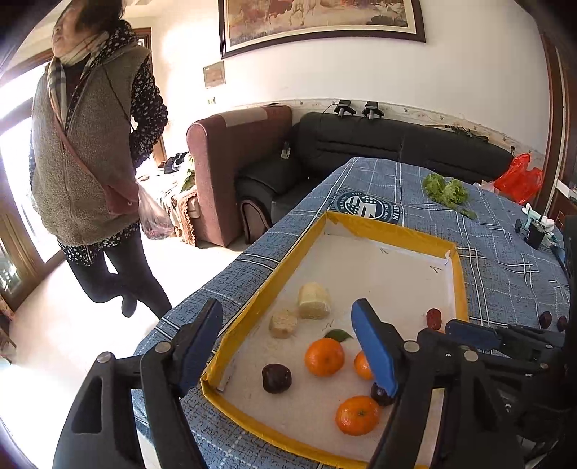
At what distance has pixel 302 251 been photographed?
312mm

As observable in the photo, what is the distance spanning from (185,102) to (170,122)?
0.464 m

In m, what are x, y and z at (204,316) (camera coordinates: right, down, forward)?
(-0.041, 0.036, 0.099)

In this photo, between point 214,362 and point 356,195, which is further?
point 356,195

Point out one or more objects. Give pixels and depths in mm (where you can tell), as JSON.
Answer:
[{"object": "yellow-rimmed white tray", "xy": [460, 285], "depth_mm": 217}, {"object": "person", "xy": [90, 162]}, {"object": "red bag", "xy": [519, 179]}]

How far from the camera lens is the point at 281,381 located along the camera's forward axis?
6.59 inches

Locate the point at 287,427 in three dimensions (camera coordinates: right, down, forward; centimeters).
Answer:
(0.0, 16.0, 14.3)

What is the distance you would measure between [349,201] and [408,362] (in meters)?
0.434

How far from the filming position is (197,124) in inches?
41.21

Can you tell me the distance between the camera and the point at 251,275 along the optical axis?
295 millimetres

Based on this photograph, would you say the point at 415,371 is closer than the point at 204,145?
Yes

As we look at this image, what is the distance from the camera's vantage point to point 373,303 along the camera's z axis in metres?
0.253

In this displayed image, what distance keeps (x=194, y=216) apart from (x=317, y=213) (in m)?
1.310

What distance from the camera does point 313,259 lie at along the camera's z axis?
318 millimetres

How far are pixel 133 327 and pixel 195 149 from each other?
113.6 cm

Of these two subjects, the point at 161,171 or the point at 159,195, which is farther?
the point at 161,171

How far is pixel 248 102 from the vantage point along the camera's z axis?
6.115ft

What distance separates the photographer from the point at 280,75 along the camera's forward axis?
1.569 meters
